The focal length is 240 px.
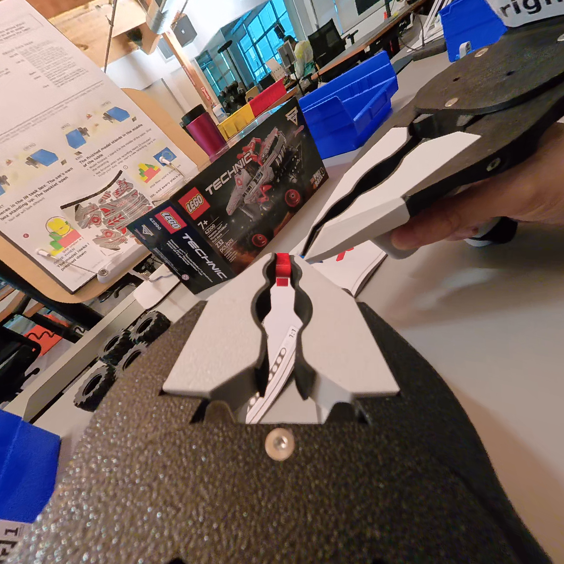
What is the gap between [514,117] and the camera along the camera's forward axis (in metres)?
0.101

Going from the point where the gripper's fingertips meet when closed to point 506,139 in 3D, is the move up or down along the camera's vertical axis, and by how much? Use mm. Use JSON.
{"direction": "up", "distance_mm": 44}

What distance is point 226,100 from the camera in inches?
84.11

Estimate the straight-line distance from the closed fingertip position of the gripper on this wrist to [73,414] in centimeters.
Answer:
39.4

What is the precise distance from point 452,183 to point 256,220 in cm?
28.8

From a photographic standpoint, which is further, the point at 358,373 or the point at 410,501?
the point at 358,373

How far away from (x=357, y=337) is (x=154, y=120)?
20.44 inches

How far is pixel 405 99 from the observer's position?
54.6 centimetres

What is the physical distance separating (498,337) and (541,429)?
51mm

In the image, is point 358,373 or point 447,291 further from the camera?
point 447,291

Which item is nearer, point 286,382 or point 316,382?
point 316,382

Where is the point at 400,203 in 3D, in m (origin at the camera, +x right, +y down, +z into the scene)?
(0.059, -0.039, 0.117)

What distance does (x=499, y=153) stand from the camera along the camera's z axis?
0.099m

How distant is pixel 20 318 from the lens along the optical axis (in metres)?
2.388

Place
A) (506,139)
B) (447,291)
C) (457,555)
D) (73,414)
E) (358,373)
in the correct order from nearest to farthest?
(457,555), (358,373), (506,139), (447,291), (73,414)

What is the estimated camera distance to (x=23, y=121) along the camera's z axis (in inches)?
14.10

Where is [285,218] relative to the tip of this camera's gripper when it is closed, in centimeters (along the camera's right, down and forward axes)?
(0.6, -9.3, 25.0)

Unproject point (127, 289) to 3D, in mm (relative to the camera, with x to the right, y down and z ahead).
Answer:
(-1546, 78, 2375)

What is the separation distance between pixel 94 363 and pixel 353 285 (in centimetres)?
46.6

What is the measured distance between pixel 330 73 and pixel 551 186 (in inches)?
147.81

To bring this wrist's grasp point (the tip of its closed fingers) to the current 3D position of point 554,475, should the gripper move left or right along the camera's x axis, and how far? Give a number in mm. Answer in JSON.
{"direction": "right", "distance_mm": 119}

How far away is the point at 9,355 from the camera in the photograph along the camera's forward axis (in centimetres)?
167.8

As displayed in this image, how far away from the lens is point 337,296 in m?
0.099

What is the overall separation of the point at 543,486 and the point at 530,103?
0.165 m

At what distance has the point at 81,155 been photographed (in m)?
0.375

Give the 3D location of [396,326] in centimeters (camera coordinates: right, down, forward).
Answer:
(9.0, 3.5, 18.5)

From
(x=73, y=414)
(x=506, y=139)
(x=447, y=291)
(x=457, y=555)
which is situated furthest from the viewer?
(x=73, y=414)
